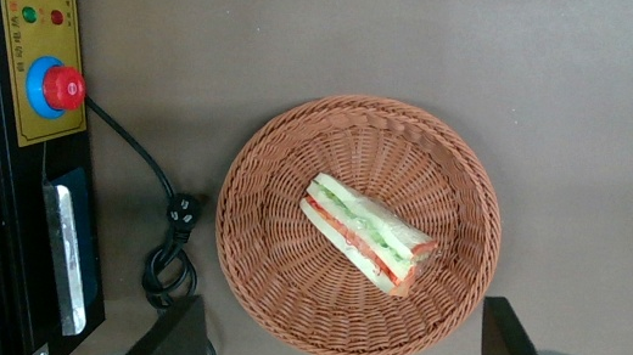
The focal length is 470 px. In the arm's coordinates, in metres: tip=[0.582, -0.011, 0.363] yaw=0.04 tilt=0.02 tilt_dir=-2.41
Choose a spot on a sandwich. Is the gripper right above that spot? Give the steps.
Sandwich: at (369, 232)
Spot straight below the gripper: (374, 143)
Error right in the image ≈ -0.004 m
Error up in the image ≈ -0.074 m
Image right, in the arm's axes = (cos(yaw), sin(yaw)) = (cos(0.04), sin(0.04)) = (0.999, 0.040)
Image up, in the arm's axes = (-sin(yaw), cos(yaw)) = (-0.040, 0.999)
Move = error right × image right + error up × image up = -0.004 × (0.999, 0.040) + (-0.074) × (-0.040, 0.999) = (-0.001, -0.074) m
Target = tip + move = (0.582, -0.011) + (-0.001, -0.074) = (0.581, -0.085) m
Distance to move = √((-0.001)² + (-0.074)²) = 0.074 m
Lined up (within 0.02 m)? 0.074 ≥ 0.02, so no
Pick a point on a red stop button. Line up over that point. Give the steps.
Red stop button: at (62, 89)
Spot straight below the gripper: (374, 143)
Error right in the image ≈ -0.286 m
Error up in the image ≈ 0.064 m
Image right, in the arm's axes = (cos(yaw), sin(yaw)) = (cos(0.04), sin(0.04)) = (0.999, 0.040)
Image up, in the arm's axes = (-sin(yaw), cos(yaw)) = (-0.040, 0.999)
Move = error right × image right + error up × image up = -0.286 × (0.999, 0.040) + 0.064 × (-0.040, 0.999) = (-0.288, 0.052) m
Target = tip + move = (0.582, -0.011) + (-0.288, 0.052) = (0.294, 0.041) m
Distance to move = √((-0.288)² + 0.052²) = 0.293 m
Lined up already (within 0.02 m)? 0.293 ≥ 0.02, so no
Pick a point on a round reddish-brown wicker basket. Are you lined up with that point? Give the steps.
Round reddish-brown wicker basket: at (270, 269)
Spot straight below the gripper: (374, 143)
Error right in the image ≈ -0.120 m
Error up in the image ≈ -0.142 m
Image right, in the arm's axes = (cos(yaw), sin(yaw)) = (cos(0.04), sin(0.04)) = (0.999, 0.040)
Image up, in the arm's axes = (-sin(yaw), cos(yaw)) = (-0.040, 0.999)
Move = error right × image right + error up × image up = -0.120 × (0.999, 0.040) + (-0.142) × (-0.040, 0.999) = (-0.114, -0.147) m
Target = tip + move = (0.582, -0.011) + (-0.114, -0.147) = (0.468, -0.158) m
Distance to move = √((-0.114)² + (-0.147)²) = 0.186 m
Lined up (within 0.02 m)? 0.186 ≥ 0.02, so no
